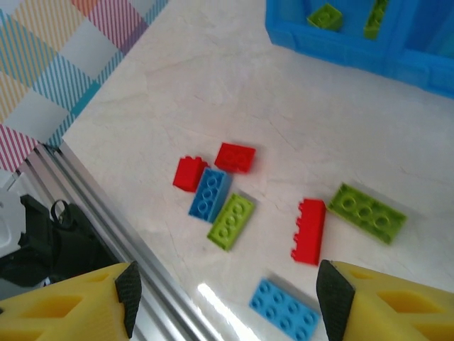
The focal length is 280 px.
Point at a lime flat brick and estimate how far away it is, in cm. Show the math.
Position in the image: (368, 212)
Edge pixels: (358, 226), (374, 199)
Span in the image = √((374 - 358)² + (226 - 199)²) = 31 px
Real span ≈ 3.0 cm
Distance = focal length × real span / span in the image = 280 × 3.0 / 31 = 27.1 cm
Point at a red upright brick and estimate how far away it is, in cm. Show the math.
Position in the image: (308, 230)
Edge pixels: (304, 263), (313, 199)
Span in the image = √((313 - 304)² + (263 - 199)²) = 65 px
Real span ≈ 6.2 cm
Distance = focal length × real span / span in the image = 280 × 6.2 / 65 = 26.7 cm
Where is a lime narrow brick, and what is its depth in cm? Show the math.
Position in the image: (230, 221)
Edge pixels: (217, 244), (245, 197)
Span in the image = √((245 - 217)² + (244 - 197)²) = 55 px
Real span ≈ 6.4 cm
Distance = focal length × real span / span in the image = 280 × 6.4 / 55 = 32.6 cm
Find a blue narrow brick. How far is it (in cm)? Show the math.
Position in the image: (211, 194)
Edge pixels: (202, 219), (220, 170)
Span in the image = √((220 - 202)² + (219 - 170)²) = 52 px
Real span ≈ 6.3 cm
Distance = focal length × real span / span in the image = 280 × 6.3 / 52 = 33.9 cm
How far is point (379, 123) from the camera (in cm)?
30.5
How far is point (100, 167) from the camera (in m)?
0.477
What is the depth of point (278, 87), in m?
0.378
